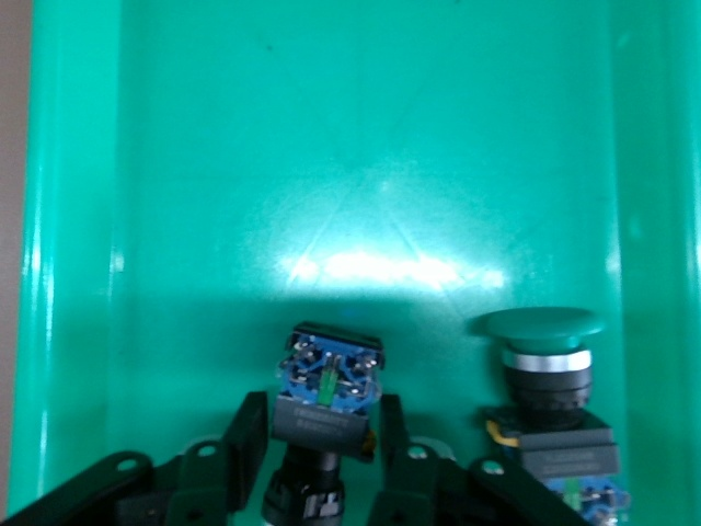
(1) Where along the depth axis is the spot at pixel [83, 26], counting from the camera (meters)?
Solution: 0.177 meters
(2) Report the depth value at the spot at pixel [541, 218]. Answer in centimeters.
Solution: 17.6 centimeters
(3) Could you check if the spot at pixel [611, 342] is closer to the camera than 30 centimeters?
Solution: yes
